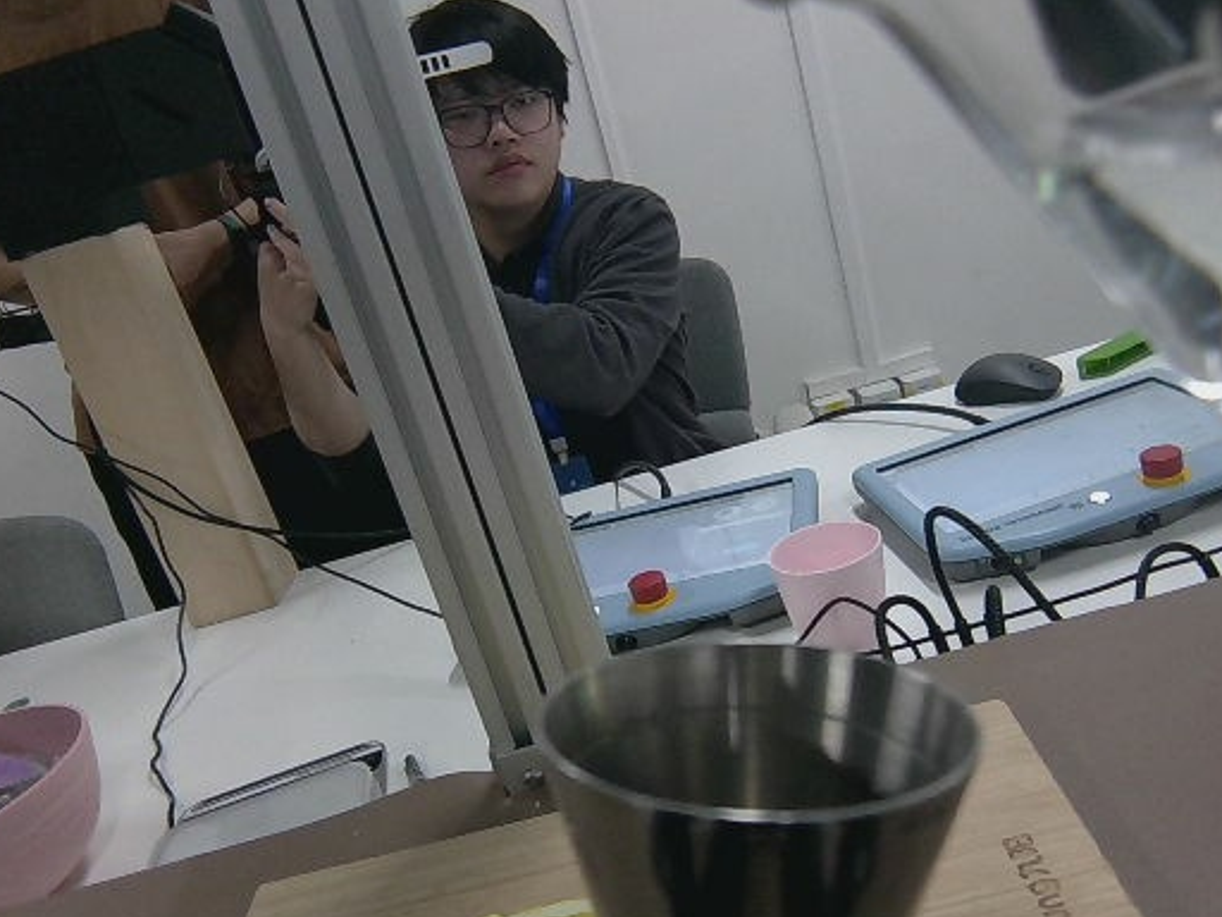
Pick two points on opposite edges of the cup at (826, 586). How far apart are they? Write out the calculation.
Actual size: about 6.7 cm
Opposite edges: (779, 586), (884, 586)
Size in the image = 884 - 779 = 105 px
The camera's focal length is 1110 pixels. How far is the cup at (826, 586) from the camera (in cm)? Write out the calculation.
Depth = focal length * actual size / size in the image = 1110 * 6.7 / 105 = 70.8 cm
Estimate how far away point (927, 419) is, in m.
1.116
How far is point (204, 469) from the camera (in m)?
1.104
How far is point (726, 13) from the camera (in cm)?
218.0
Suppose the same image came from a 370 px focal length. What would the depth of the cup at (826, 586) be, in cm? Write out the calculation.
Depth = focal length * actual size / size in the image = 370 * 6.7 / 105 = 23.6 cm
